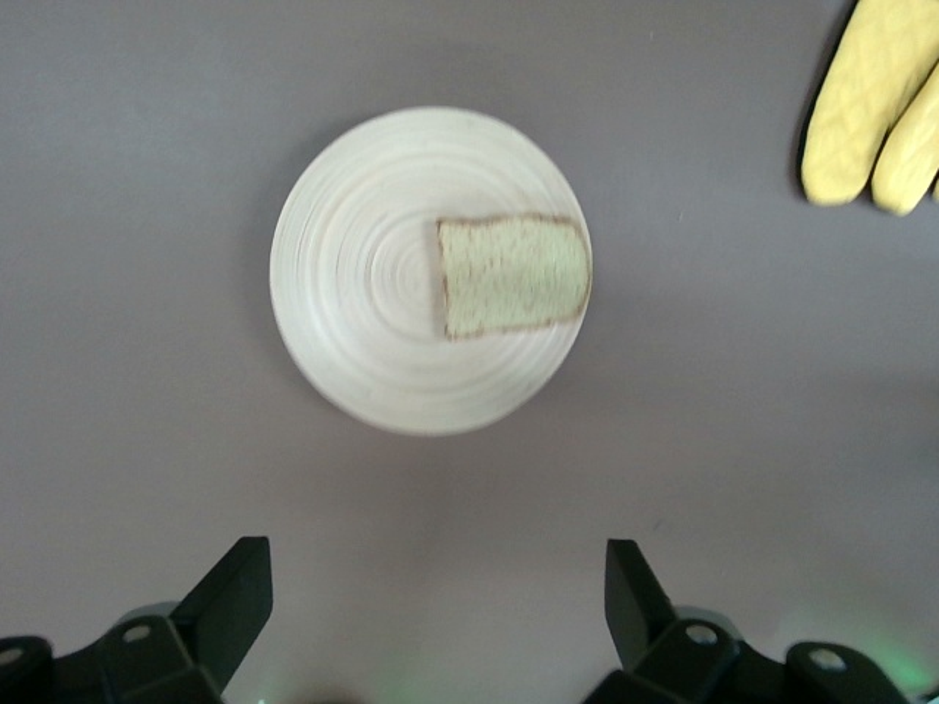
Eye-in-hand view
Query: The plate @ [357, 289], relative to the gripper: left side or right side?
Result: Left.
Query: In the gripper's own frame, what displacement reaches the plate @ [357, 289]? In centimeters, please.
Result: 10.2cm to the left; 9.4cm up; 38.9cm forward.
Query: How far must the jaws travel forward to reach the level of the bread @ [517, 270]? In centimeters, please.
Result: Approx. 39.0cm.
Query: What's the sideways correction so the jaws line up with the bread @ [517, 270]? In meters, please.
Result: 0.051m to the right.
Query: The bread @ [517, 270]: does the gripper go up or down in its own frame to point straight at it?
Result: Up.
